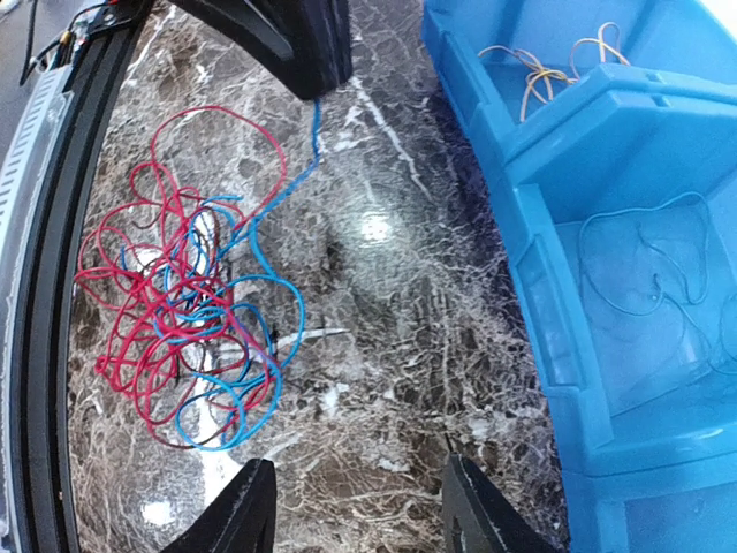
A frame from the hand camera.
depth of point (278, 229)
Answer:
It's 0.232 m away.
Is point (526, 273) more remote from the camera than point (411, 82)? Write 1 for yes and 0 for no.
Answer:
0
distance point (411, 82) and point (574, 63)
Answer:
They're about 0.155 m apart.
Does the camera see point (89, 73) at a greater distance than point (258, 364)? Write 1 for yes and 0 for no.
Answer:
1
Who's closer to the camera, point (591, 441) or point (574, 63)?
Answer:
Pretty sure it's point (591, 441).
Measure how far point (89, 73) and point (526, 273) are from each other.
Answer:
Just about 0.423 m.
